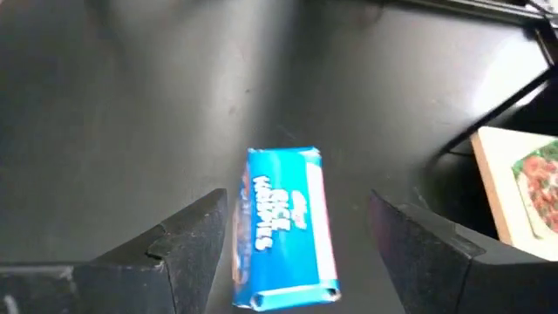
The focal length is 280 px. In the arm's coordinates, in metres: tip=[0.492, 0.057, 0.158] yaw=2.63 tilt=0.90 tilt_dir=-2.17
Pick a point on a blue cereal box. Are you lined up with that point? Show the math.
Blue cereal box: pixel (283, 262)
Where the gripper would land, going straight down: (296, 221)
Error right in the picture ≈ -0.006 m
Error up in the picture ≈ -0.017 m
Picture right, in the arm's axes = (cos(yaw), sin(yaw)) = (cos(2.63), sin(2.63)) = (-0.872, 0.490)
Picture up, in the arm's axes = (-sin(yaw), cos(yaw)) = (-0.490, -0.872)
Move = error right * picture right + error up * picture up = -0.006 * (-0.872, 0.490) + (-0.017) * (-0.490, -0.872) = (0.014, 0.012) m
Target = tip + move = (0.492, 0.057) + (0.014, 0.012) = (0.506, 0.069) m
Distance to move = sqrt(0.014^2 + 0.012^2) = 0.018 m
Lined up (within 0.02 m)? 0.018 < 0.02, so yes
